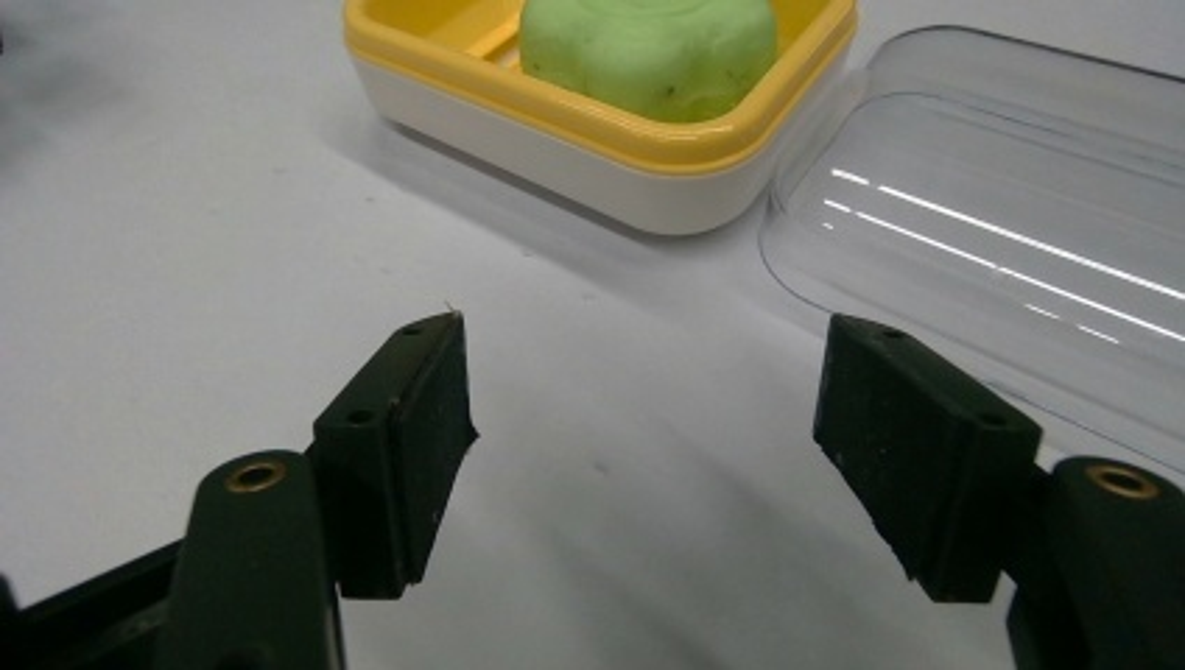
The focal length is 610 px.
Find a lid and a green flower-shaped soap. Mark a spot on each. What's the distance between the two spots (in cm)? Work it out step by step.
Lid: at (976, 224), depth ≈ 15.5 cm
Green flower-shaped soap: at (669, 60), depth ≈ 13.8 cm
Gap in the image plane ≈ 8.8 cm
Depth gap = 15.5 - 13.8 = 1.7 cm
Distance = sqrt(gap in the image plane^2 + depth gap^2) = sqrt(8.8^2 + 1.7^2) = 9.0 cm
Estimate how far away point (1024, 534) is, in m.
0.07
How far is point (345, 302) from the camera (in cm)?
15.6
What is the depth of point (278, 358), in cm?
14.7
